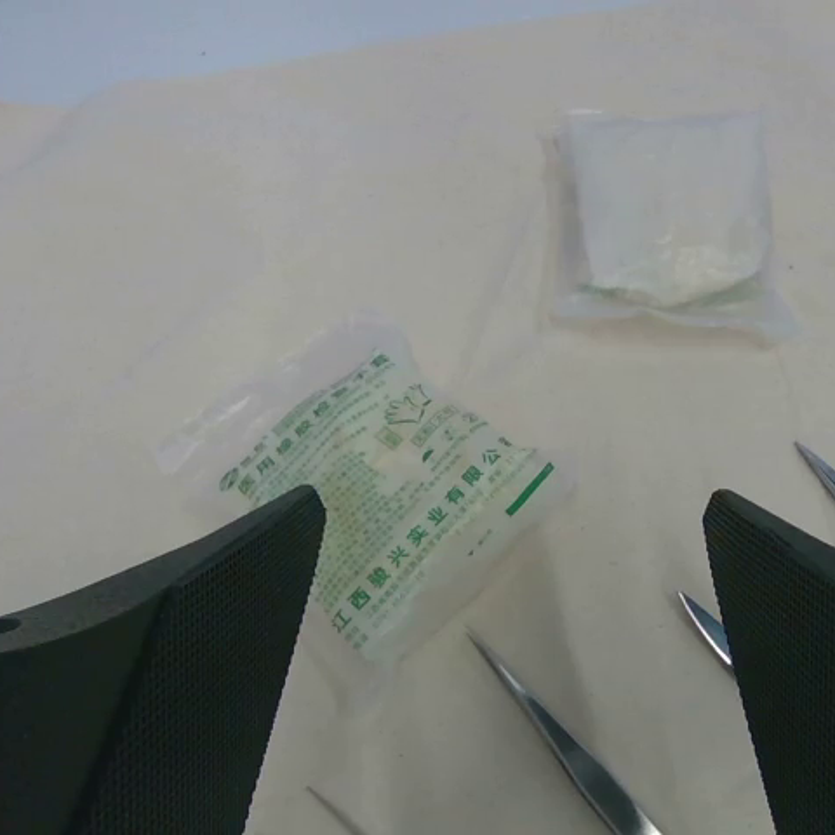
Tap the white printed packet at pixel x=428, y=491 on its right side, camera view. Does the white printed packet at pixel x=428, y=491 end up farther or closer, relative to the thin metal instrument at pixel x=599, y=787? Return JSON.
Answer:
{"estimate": "farther"}
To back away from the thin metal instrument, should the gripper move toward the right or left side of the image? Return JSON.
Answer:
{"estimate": "left"}
